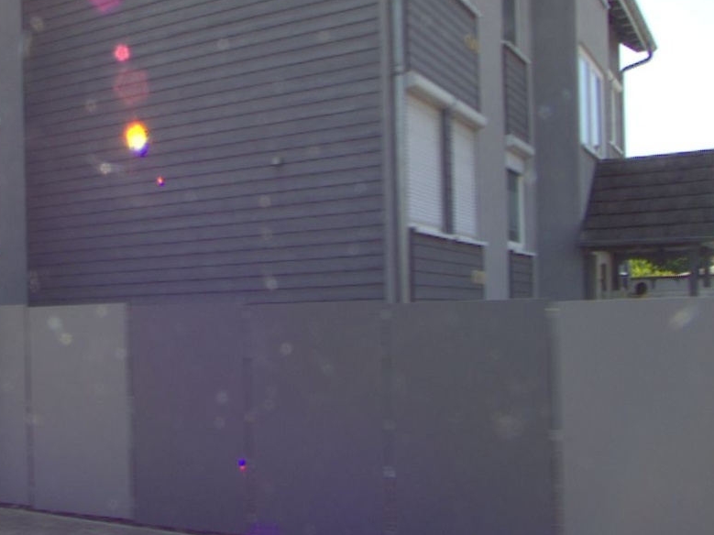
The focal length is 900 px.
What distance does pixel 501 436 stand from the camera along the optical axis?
4977 millimetres

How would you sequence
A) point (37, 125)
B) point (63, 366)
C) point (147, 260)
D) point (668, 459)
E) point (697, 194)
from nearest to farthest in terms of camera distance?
point (668, 459) → point (63, 366) → point (147, 260) → point (37, 125) → point (697, 194)

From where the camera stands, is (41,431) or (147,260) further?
(147,260)

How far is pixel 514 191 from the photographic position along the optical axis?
1414cm

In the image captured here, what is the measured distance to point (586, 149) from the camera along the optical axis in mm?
14114

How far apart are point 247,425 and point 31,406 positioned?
1.77 metres

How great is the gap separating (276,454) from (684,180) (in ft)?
33.9

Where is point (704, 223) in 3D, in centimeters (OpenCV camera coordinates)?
(455, -55, 1318)

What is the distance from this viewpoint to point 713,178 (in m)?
14.0

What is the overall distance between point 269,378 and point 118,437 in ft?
3.93

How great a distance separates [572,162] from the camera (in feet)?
45.5

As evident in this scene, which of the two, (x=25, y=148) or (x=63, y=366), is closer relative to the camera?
(x=63, y=366)

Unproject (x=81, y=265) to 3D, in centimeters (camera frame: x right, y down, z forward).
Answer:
(-306, -4, 967)

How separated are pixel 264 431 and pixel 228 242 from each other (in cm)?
375

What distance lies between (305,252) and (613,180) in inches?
291

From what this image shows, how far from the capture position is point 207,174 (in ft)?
29.8

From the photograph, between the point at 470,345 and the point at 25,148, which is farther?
the point at 25,148

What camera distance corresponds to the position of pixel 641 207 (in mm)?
13773

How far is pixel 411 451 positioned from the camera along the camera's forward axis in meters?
5.14

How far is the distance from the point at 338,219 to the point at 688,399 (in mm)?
4364

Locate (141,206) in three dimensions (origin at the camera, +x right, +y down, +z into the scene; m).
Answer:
(-2.29, -0.63, 9.36)

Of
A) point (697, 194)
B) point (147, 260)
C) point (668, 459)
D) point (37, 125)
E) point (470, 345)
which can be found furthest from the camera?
point (697, 194)

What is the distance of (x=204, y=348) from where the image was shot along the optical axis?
5.65 meters
